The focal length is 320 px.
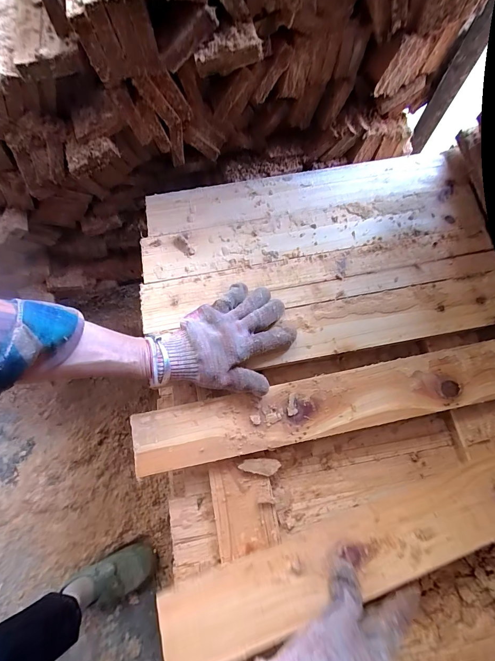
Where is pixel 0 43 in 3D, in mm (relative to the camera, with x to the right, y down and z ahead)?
(-310, -360, 397)

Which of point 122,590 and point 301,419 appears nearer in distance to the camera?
point 301,419

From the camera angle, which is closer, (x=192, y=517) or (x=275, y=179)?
(x=192, y=517)

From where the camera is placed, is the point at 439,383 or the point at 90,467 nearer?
the point at 439,383

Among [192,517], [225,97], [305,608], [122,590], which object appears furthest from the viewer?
[122,590]

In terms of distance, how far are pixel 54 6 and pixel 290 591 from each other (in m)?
0.675

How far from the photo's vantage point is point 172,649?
306 millimetres

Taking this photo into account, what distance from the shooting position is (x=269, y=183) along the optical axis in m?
0.485

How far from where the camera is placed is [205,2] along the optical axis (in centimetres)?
32.4

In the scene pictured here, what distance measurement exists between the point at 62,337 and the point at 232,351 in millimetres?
172

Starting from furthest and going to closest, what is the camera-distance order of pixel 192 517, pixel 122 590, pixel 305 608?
pixel 122 590
pixel 192 517
pixel 305 608

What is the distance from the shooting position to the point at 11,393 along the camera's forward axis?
2.963 ft

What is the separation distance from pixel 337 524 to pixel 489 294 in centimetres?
35.3

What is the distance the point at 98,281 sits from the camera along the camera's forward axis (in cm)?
82.2

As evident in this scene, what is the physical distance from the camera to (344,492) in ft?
1.296

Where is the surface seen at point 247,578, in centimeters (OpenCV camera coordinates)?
(0.0, 26.0, 33.1)

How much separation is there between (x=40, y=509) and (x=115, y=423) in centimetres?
28.1

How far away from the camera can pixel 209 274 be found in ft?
1.456

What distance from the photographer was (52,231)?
629 millimetres

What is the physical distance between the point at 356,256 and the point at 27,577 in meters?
1.073

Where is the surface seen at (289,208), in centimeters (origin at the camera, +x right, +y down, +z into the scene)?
(6.3, -18.2, 47.1)

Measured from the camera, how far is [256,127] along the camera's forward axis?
0.535 meters

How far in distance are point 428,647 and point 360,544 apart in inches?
5.93
